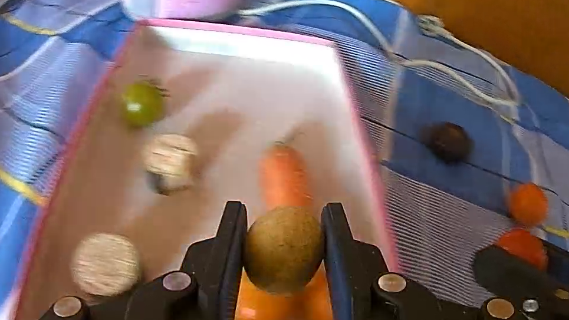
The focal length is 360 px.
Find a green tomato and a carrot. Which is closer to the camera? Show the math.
Green tomato: pixel (142, 98), depth ≈ 23.5 cm
Carrot: pixel (283, 175), depth ≈ 20.9 cm
Depths: 20.9 < 23.5
Closer: carrot
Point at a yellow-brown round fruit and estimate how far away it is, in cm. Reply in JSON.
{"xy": [283, 253], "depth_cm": 9.8}
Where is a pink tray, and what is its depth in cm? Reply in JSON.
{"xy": [243, 91], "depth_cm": 30.1}
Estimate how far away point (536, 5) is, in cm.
42.9
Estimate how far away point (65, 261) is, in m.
0.160
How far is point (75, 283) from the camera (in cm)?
15.4
